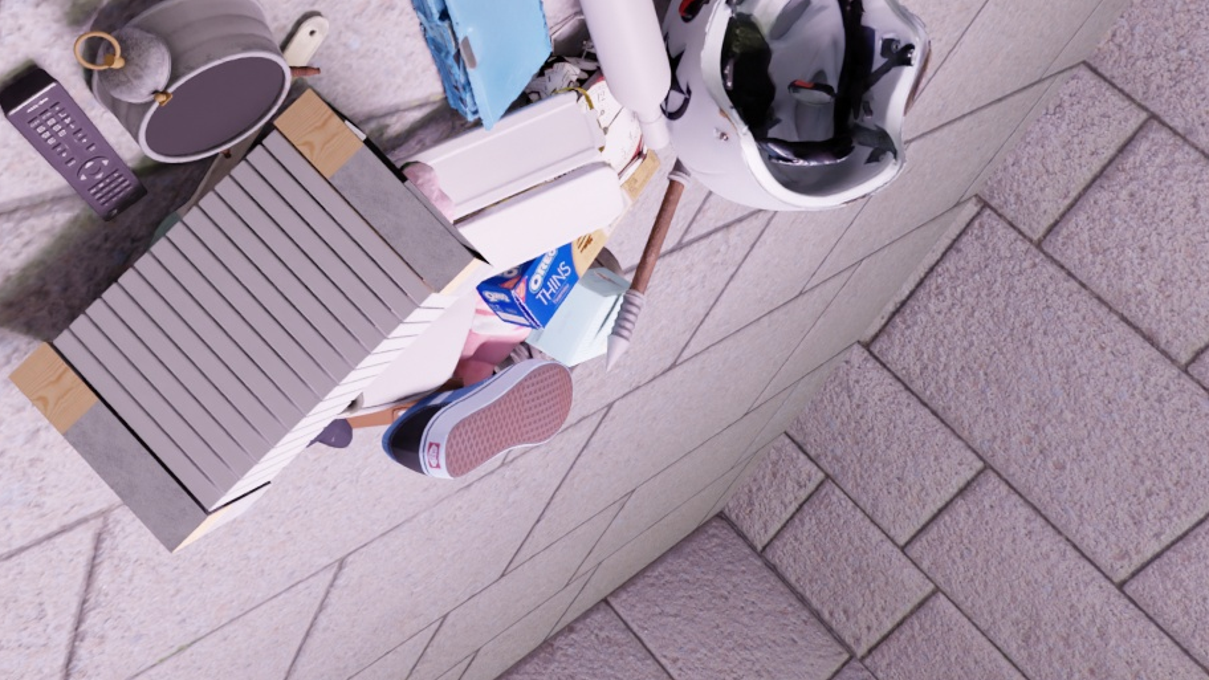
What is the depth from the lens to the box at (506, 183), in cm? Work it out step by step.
Edge pixels: (438, 210), (612, 135)
Physical span parallel to the image plane ≈ 14.7 cm
Apparent span = sqrt((612 - 438)^2 + (210 - 135)^2) = 189 px
Focal length ≈ 1220 px
Depth = focal length * physical span / apparent span = 1220 * 14.7 / 189 = 94.9 cm
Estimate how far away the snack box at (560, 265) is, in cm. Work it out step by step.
Edge pixels: (469, 233), (657, 162)
Physical span parallel to the image plane ≈ 17.8 cm
Apparent span = sqrt((657 - 469)^2 + (233 - 162)^2) = 201 px
Depth = focal length * physical span / apparent span = 1220 * 17.8 / 201 = 108.0 cm
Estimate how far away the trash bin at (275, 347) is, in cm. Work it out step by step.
Edge pixels: (94, 470), (395, 169)
Physical span parallel to the image plane ≈ 27.5 cm
Apparent span = sqrt((395 - 94)^2 + (470 - 169)^2) = 426 px
Depth = focal length * physical span / apparent span = 1220 * 27.5 / 426 = 78.8 cm
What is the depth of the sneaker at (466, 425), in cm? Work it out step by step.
Edge pixels: (387, 454), (572, 377)
Physical span parallel to the image plane ≈ 19.2 cm
Apparent span = sqrt((572 - 387)^2 + (454 - 377)^2) = 200 px
Depth = focal length * physical span / apparent span = 1220 * 19.2 / 200 = 117.1 cm
